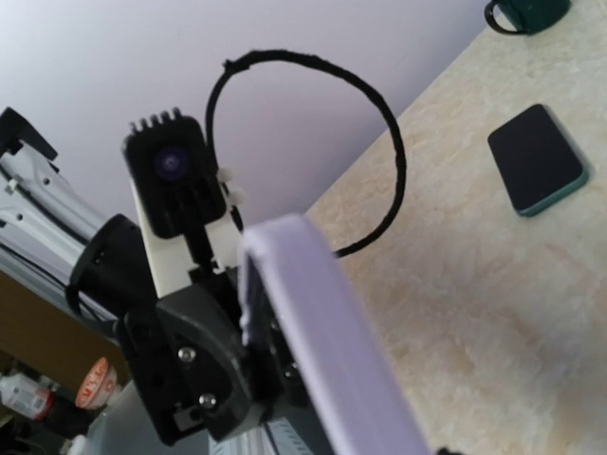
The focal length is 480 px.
So how far away from us is the spot at pixel column 363, row 137 in this picture? Reply in plain English. Answer: About 30.8 inches from the camera.
Please estimate how far the spot at pixel column 363, row 137 lies from the spot at pixel column 118, row 37. Reply in plain English. Answer: It comes to 16.4 inches.
Where along the depth axis is the spot at pixel column 511, row 206, counting from the camera? Reply in plain English. Answer: Approximately 16.7 inches.
How far back from the lens is the spot at pixel column 501, row 184? Reply in plain English. Answer: It's 17.9 inches away.
The spot at pixel column 574, row 415 vs the spot at pixel column 447, row 214: is the first one farther from the camera? (yes/no) Answer: No
